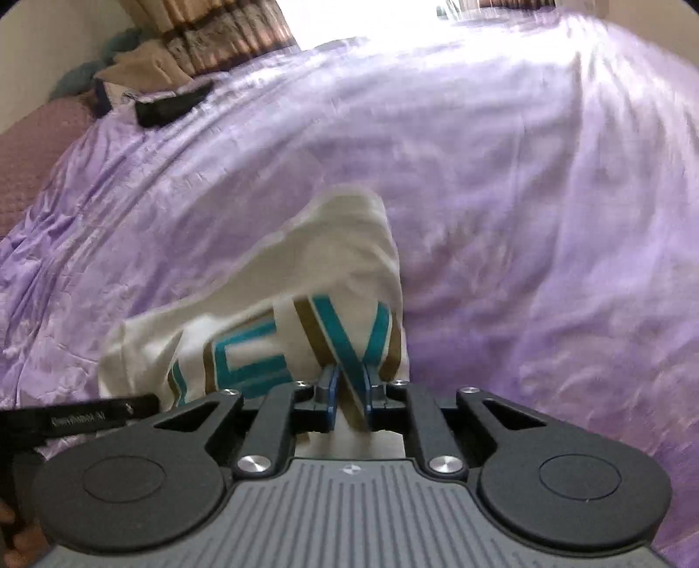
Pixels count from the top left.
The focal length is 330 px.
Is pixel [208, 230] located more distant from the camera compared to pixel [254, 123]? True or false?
False
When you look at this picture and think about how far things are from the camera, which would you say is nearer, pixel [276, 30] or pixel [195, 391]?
pixel [195, 391]
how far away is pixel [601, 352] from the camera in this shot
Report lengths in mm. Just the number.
125
